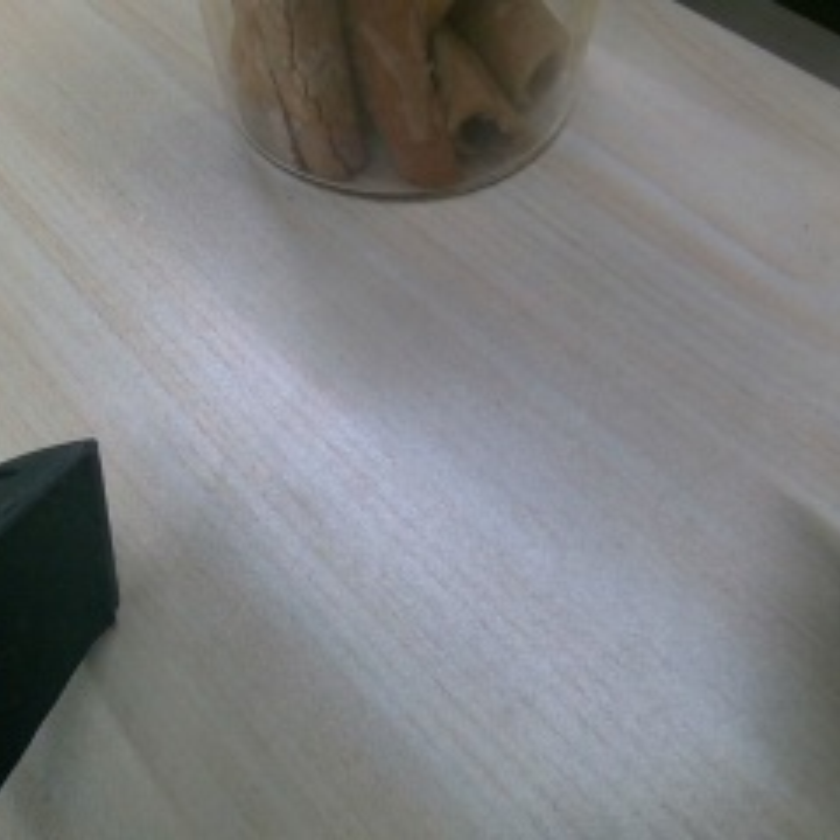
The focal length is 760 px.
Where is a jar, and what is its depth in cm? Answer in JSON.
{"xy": [400, 96], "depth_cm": 11.1}
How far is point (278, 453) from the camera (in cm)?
10.6
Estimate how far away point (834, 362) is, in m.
0.11
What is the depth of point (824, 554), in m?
0.10
